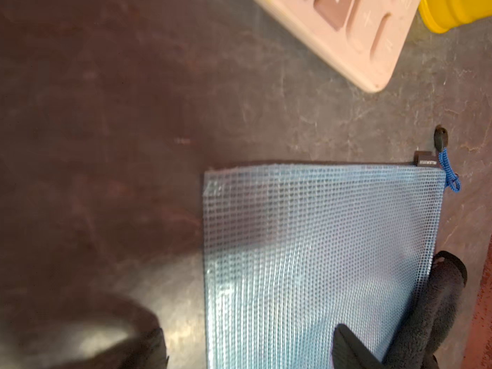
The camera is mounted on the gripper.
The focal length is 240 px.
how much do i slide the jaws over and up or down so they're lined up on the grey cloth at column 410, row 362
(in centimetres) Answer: Right: 15.3 cm; down: 14.0 cm.
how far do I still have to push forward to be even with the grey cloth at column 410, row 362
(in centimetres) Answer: Roughly 7.4 cm.
